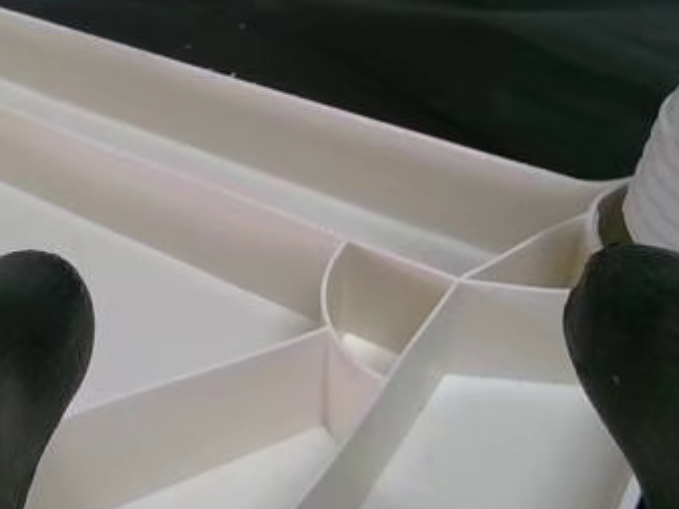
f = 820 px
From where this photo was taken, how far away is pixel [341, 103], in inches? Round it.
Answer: 12 in
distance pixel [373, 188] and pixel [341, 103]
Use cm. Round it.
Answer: 6 cm
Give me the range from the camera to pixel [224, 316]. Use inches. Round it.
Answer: 8 in
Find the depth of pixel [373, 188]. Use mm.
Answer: 243 mm
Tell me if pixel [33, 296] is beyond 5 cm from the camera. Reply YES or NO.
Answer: YES
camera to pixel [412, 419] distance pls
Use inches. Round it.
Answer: 7 in
